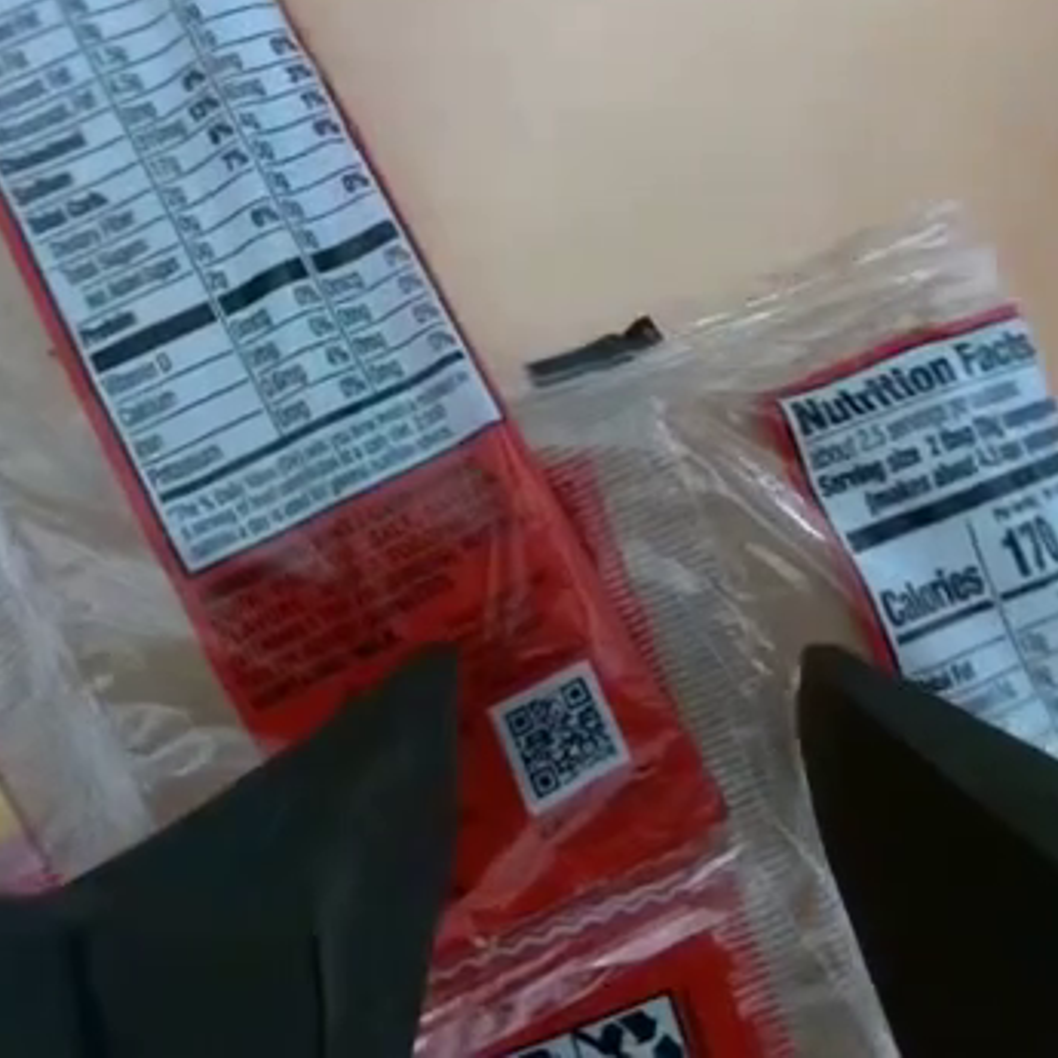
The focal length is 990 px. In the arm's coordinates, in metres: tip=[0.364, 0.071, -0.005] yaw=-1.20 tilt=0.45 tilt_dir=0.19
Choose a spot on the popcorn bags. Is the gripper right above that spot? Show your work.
Popcorn bags: pixel (341, 538)
Where the gripper would land: (645, 681)
Error right in the picture ~ -0.032 m
Error up in the picture ~ 0.016 m
Picture right, in the arm's axes = (cos(yaw), sin(yaw)) = (cos(-1.20), sin(-1.20)) = (0.362, -0.932)
Picture up, in the arm's axes = (-sin(yaw), cos(yaw)) = (0.932, 0.362)
Move = error right * picture right + error up * picture up = -0.032 * (0.362, -0.932) + 0.016 * (0.932, 0.362) = (0.003, 0.036) m
Goal = tip + move = (0.364, 0.071) + (0.003, 0.036) = (0.367, 0.107) m
Length of the move = sqrt(0.003**2 + 0.036**2) = 0.036 m
Lined up (within 0.02 m)? 0.036 >= 0.02, so no
